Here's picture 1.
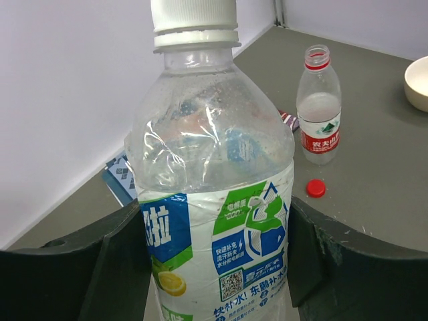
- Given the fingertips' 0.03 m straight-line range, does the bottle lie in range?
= no
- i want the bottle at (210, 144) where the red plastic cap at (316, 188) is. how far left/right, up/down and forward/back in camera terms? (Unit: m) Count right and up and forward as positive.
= (0.175, -0.054, 0.378)
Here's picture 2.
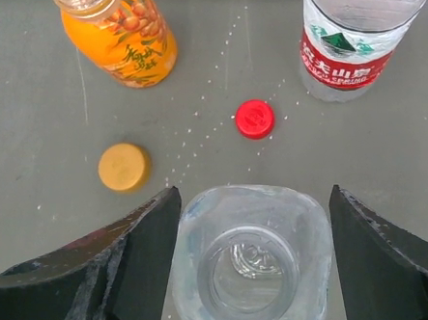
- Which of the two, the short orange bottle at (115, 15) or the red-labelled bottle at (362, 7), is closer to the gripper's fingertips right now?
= red-labelled bottle
